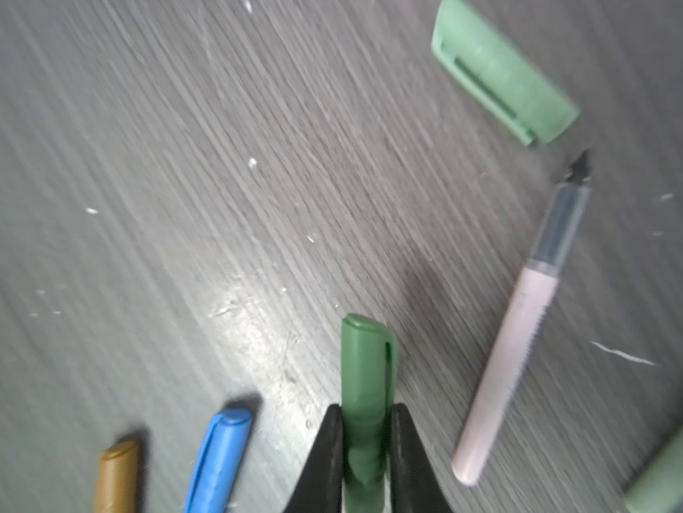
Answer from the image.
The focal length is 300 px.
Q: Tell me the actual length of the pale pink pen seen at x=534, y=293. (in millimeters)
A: 124 millimetres
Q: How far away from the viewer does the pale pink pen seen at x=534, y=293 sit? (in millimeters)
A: 106 millimetres
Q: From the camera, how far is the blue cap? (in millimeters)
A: 119 millimetres
